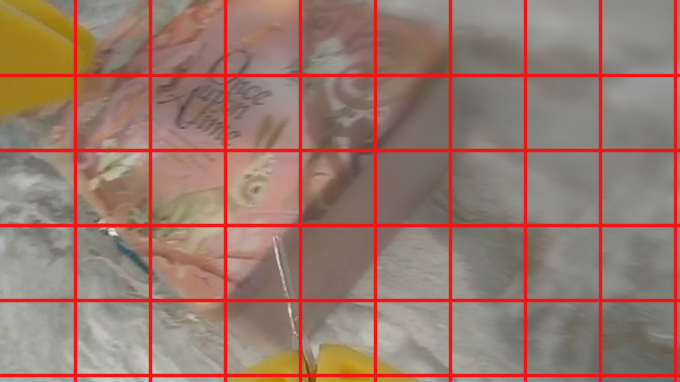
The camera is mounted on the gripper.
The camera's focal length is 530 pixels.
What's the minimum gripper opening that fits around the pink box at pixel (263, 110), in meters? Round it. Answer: 0.18 m
